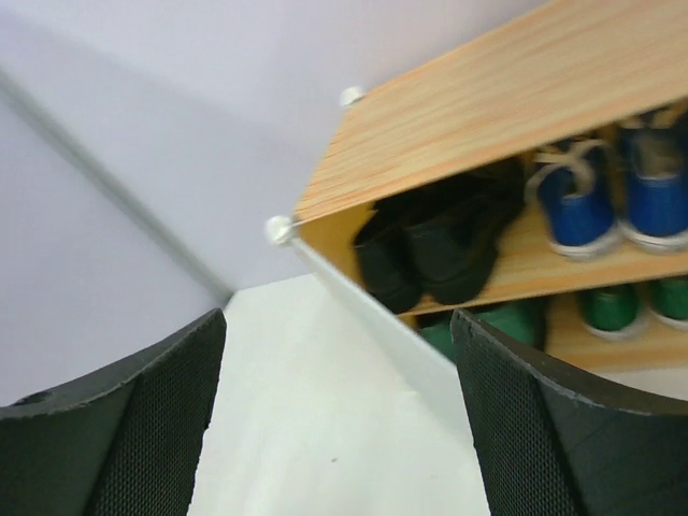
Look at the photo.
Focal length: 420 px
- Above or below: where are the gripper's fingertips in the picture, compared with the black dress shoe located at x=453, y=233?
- below
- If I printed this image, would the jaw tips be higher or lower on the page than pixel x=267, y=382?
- higher
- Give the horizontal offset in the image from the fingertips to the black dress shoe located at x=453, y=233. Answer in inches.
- right: 4.5 in
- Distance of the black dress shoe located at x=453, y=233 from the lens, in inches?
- 16.7 in
